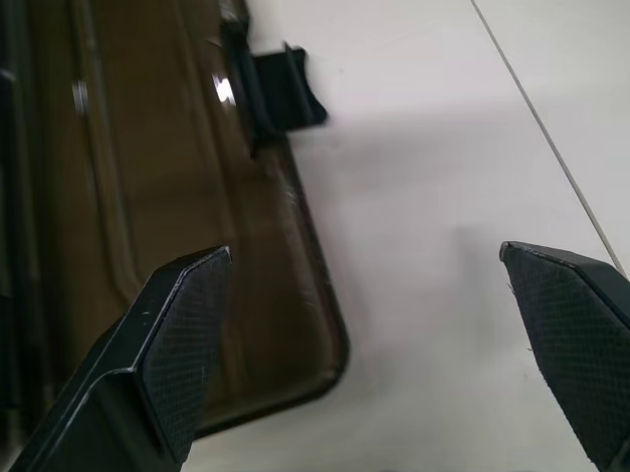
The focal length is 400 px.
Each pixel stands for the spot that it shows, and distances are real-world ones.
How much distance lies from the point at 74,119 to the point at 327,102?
8.7 centimetres

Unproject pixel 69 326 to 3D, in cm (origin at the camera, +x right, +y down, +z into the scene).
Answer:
(-6.9, 2.6, 11.0)

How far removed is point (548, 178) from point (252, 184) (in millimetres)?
123

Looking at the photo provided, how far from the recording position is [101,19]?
0.14 metres

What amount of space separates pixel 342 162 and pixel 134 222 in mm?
72

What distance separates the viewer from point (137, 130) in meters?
0.13

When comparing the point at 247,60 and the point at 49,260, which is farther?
the point at 247,60

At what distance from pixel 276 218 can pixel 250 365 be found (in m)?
0.05

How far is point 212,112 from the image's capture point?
134 mm

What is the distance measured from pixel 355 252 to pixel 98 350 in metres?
0.08

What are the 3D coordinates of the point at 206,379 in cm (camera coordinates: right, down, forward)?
(-2.3, 3.0, 8.2)

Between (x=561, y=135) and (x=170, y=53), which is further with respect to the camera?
(x=561, y=135)

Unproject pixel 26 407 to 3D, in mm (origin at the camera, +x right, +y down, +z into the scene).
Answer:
(-75, 44, 100)

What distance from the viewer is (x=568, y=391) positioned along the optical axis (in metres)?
0.08

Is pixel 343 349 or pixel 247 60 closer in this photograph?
pixel 343 349

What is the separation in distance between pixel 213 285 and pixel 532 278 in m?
0.07

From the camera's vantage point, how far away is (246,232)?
4.84 inches

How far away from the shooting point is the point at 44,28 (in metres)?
0.14

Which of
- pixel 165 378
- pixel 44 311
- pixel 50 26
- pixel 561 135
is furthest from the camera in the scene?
pixel 561 135

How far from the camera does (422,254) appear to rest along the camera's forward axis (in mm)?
133

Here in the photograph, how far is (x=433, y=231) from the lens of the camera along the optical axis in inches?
5.43

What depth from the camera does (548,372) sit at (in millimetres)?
83

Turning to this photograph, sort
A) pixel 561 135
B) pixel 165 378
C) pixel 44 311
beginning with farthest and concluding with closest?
1. pixel 561 135
2. pixel 44 311
3. pixel 165 378
